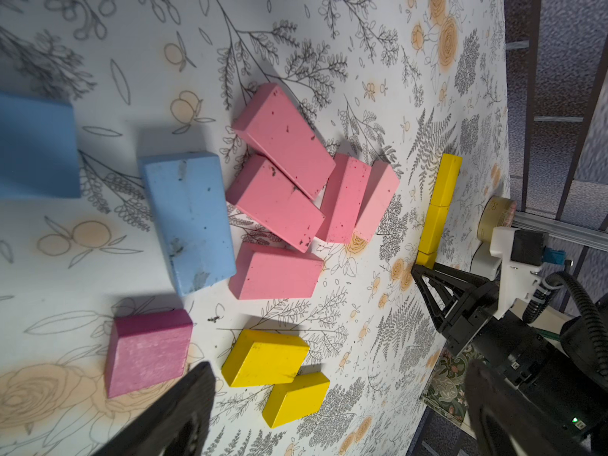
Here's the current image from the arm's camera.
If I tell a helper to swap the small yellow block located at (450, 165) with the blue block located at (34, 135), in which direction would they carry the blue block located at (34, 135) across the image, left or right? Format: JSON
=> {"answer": "right"}
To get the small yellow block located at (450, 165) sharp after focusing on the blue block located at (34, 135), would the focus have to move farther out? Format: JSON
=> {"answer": "yes"}
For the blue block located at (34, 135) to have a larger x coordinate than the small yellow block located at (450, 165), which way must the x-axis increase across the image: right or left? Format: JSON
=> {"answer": "left"}
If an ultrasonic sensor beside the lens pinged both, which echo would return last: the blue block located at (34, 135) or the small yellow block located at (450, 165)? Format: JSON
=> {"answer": "the small yellow block"}
